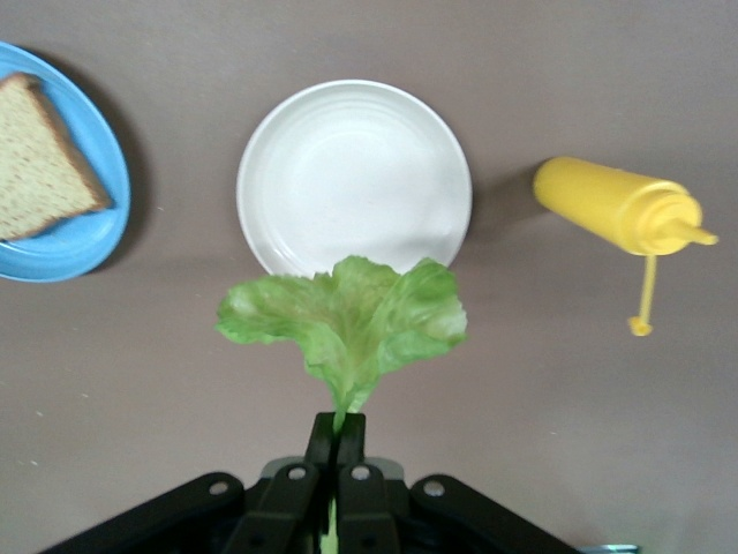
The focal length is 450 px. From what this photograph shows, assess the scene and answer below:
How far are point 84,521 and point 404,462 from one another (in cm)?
41.0

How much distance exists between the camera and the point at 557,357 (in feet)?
1.55

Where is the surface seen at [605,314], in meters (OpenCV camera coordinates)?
(0.240, 0.036, 0.454)

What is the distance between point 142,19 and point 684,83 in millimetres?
445

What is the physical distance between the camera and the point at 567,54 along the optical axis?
14.25 inches

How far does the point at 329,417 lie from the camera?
0.503 ft

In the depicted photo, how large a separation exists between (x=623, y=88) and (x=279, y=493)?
16.16 inches

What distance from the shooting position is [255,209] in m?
0.39

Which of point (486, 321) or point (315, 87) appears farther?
point (486, 321)

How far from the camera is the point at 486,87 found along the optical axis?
1.218ft

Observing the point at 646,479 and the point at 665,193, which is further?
the point at 646,479

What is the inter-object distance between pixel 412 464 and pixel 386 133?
0.38 meters

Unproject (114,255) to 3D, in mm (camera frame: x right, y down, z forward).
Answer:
(-246, -22, 423)

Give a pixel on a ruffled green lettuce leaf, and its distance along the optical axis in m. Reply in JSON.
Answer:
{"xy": [347, 317], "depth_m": 0.148}

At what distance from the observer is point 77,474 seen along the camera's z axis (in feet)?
1.73

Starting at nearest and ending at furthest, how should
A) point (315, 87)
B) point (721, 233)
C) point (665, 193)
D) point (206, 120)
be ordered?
point (665, 193) < point (315, 87) < point (206, 120) < point (721, 233)

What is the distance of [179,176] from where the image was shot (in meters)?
0.40

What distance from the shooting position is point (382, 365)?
0.484ft
